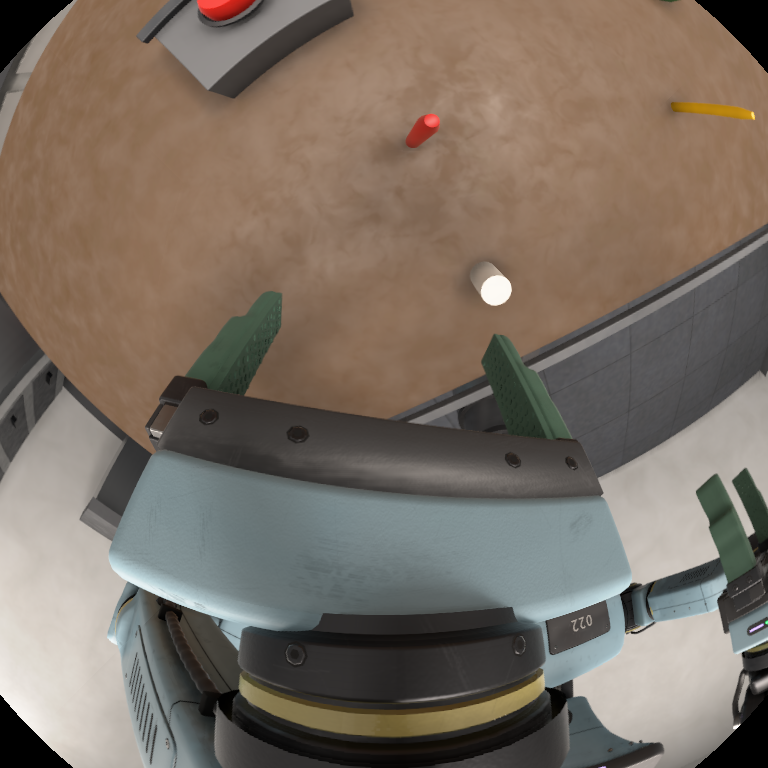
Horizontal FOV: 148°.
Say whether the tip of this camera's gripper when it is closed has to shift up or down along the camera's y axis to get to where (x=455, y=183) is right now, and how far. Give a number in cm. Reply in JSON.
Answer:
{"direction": "up", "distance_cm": 18.8}

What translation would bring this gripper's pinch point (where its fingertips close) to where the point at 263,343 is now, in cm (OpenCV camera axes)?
(-5.4, 1.2, -3.0)

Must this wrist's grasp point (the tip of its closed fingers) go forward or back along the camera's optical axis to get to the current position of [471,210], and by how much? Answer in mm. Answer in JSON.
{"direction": "forward", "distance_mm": 135}

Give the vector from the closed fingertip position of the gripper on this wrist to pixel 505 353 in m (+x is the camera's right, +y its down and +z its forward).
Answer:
(0.057, 0.014, -0.014)

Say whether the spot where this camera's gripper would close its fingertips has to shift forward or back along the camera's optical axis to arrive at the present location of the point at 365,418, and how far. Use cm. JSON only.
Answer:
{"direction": "back", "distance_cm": 8.3}

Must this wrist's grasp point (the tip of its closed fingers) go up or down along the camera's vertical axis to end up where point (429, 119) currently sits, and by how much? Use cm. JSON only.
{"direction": "up", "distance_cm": 13.1}

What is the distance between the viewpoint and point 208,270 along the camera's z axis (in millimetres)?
326

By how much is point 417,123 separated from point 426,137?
0.021 m

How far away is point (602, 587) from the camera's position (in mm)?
41

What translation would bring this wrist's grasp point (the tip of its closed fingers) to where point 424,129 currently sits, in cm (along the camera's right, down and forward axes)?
(2.4, -13.4, -1.0)

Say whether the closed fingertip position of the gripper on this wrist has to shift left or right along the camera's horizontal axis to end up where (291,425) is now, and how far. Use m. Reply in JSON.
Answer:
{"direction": "left", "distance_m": 0.022}

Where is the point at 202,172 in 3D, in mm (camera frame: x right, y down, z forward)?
(-213, -248, 241)

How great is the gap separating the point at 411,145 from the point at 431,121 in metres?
0.118

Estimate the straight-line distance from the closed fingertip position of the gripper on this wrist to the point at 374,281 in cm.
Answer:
21.8

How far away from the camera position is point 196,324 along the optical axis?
37.8cm

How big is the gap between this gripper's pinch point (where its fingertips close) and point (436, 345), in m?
0.266

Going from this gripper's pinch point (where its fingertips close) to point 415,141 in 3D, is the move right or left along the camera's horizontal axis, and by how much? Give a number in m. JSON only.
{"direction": "right", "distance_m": 0.024}

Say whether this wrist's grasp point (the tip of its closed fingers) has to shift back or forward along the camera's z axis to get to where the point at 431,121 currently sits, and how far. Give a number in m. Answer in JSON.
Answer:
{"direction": "back", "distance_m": 0.021}

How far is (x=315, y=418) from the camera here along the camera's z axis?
0.210ft
